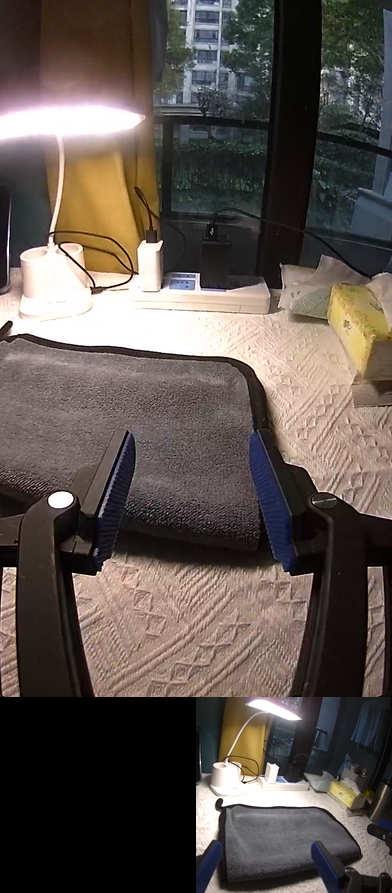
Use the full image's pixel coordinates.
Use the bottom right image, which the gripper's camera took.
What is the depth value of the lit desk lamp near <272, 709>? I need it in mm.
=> 243 mm
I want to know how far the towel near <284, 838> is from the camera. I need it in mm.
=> 257 mm
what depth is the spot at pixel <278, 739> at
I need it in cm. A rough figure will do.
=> 256 cm
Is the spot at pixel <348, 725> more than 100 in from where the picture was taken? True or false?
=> false
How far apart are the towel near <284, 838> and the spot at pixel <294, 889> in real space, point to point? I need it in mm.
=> 103 mm
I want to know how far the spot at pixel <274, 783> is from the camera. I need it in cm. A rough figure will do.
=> 45 cm
